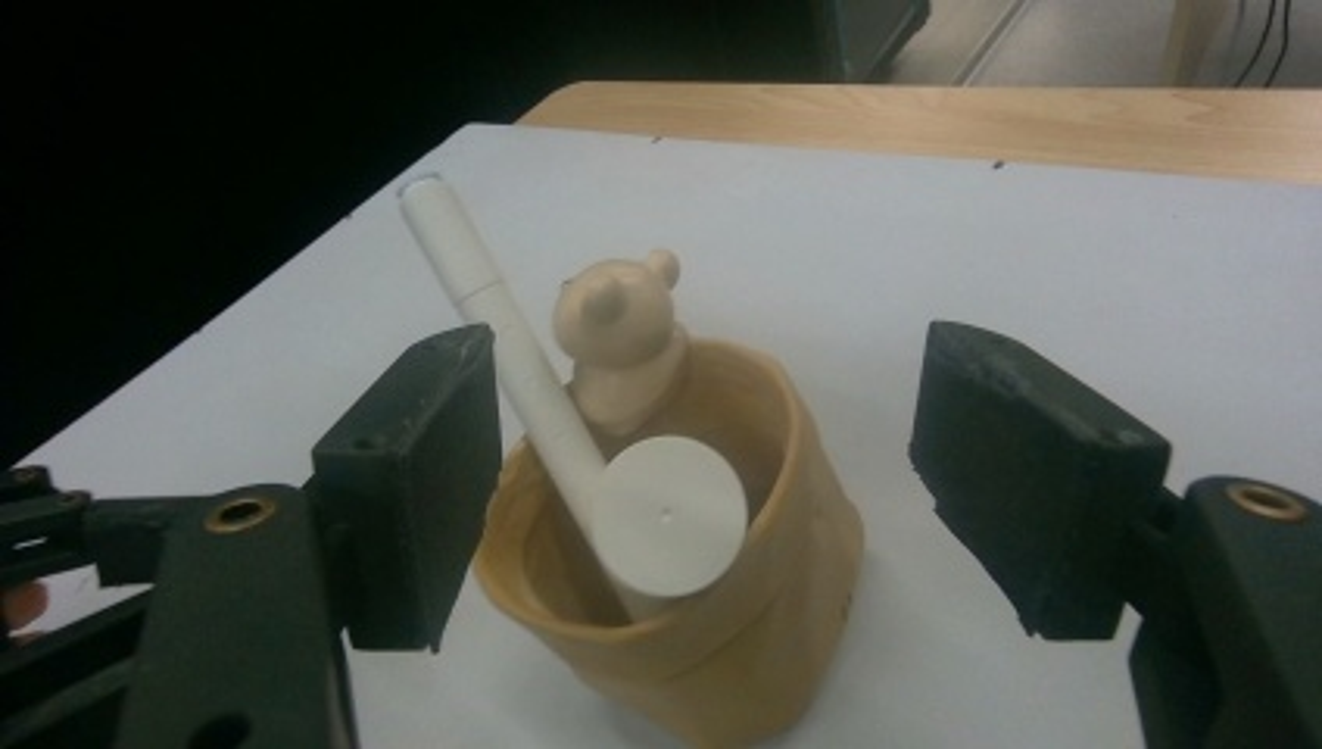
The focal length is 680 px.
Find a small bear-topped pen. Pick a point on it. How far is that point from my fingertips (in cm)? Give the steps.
Where the fingertips would meet: at (713, 413), depth ~ 11.2 cm
Small bear-topped pen: at (622, 338), depth ~ 14.6 cm
Forward = object depth - fingertip depth = 14.6 - 11.2 = 3.4 cm
Right of the fingertips ~ -1.7 cm
Down from the fingertips ~ -1.4 cm
Total distance = sqrt(forward**2 + right**2 + down**2) = sqrt(3.4**2 + (-1.7)**2 + (-1.4)**2) = 4.1 cm
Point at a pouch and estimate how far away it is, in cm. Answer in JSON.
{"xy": [703, 622], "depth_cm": 12.0}
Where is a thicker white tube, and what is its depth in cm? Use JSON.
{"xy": [671, 516], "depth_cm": 11.4}
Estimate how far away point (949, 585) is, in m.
0.18
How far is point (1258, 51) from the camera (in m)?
1.21
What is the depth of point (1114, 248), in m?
0.24
